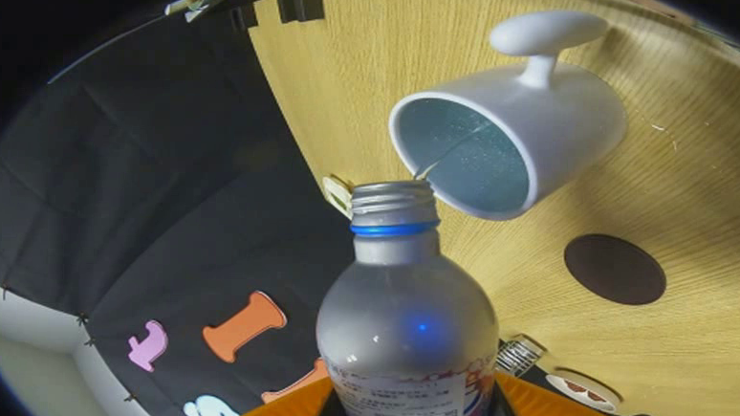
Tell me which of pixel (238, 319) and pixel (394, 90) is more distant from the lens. Pixel (238, 319).
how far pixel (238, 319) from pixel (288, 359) 15.1 cm.
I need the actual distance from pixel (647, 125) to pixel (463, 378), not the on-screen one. 14.2 cm.
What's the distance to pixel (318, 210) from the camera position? 73.1 cm.
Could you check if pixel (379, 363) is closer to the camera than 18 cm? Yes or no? Yes.
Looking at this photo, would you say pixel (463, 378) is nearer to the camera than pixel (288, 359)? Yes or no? Yes.
